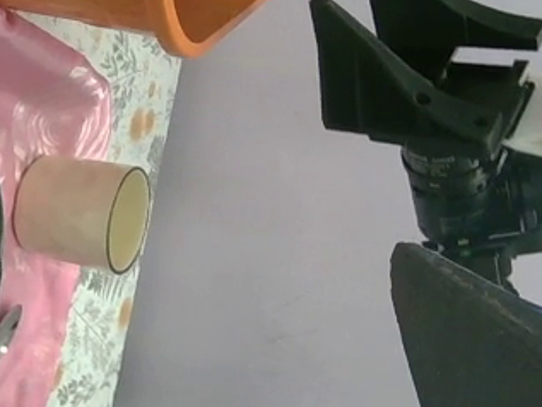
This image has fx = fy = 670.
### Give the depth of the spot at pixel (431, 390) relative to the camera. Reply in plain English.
12.8 cm, roughly.

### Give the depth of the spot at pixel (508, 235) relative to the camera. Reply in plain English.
43.0 cm, roughly.

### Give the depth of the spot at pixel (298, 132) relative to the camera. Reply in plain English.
88.7 cm, roughly.

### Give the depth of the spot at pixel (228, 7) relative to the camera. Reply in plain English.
45.4 cm, roughly.

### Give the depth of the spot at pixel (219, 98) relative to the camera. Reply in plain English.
90.4 cm, roughly.

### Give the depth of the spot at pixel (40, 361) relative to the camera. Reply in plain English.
58.3 cm, roughly.

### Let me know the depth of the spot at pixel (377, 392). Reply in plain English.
It's roughly 84.3 cm from the lens.

